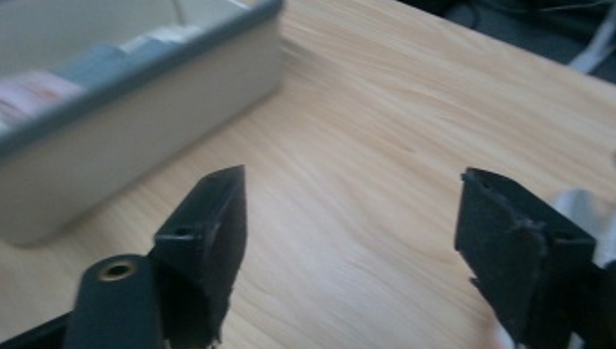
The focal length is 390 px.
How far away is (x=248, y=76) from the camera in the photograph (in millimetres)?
312

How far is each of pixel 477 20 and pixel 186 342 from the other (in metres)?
1.791

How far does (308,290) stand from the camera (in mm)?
231

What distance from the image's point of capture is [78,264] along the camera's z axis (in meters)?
0.248

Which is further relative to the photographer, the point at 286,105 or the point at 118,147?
the point at 286,105

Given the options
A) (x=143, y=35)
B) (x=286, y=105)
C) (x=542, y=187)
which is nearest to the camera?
(x=542, y=187)

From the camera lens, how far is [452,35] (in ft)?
1.349

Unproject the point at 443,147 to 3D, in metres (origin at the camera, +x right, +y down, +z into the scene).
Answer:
(0.105, -0.021, 0.304)

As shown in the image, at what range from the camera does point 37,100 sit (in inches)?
11.04

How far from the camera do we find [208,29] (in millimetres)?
260

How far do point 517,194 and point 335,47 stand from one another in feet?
1.144

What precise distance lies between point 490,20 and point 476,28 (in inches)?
3.63

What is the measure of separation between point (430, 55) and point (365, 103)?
10.2cm

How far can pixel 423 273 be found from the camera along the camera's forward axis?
23.5 cm

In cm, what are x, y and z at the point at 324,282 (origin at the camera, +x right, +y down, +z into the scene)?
(1.0, 6.5, 23.4)

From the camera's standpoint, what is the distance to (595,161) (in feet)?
0.949

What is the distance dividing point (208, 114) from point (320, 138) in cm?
8.9

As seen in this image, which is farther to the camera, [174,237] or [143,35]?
[143,35]

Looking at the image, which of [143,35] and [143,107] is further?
[143,35]

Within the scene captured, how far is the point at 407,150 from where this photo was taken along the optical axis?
30.3 cm

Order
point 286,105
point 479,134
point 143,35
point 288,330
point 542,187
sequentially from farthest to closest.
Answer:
point 143,35, point 286,105, point 479,134, point 542,187, point 288,330

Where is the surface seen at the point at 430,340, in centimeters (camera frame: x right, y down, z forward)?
(6.6, 9.0, 20.9)

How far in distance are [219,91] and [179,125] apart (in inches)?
1.55
